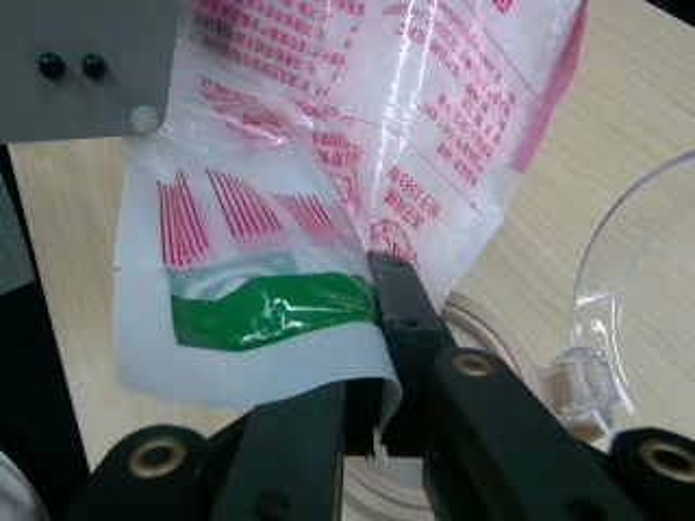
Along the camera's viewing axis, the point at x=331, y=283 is 8.9 centimeters out.
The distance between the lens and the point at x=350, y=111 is 14.8 centimeters.
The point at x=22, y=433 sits 30.4 centimeters from the camera.
